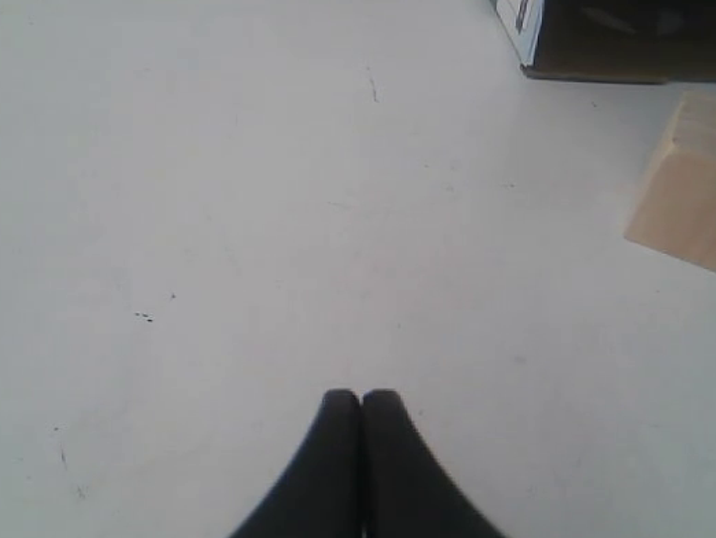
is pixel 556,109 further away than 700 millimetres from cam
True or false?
False.
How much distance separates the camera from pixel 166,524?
The camera is 233 millimetres from pixel 166,524.
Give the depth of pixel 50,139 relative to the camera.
Approximately 375 millimetres.
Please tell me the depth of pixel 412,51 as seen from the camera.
Roughly 480 millimetres from the viewpoint.
